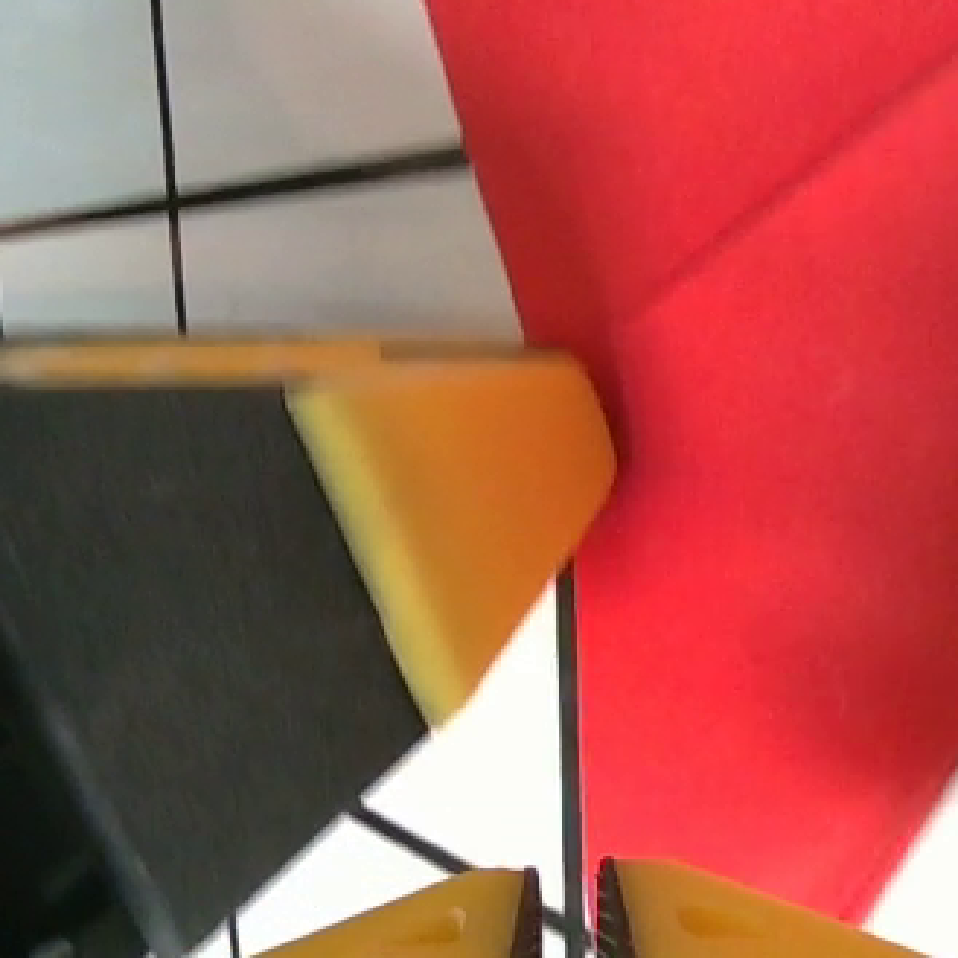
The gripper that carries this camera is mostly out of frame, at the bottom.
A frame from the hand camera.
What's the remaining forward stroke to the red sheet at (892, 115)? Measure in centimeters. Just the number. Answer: 3.8
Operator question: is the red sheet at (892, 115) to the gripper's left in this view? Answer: no
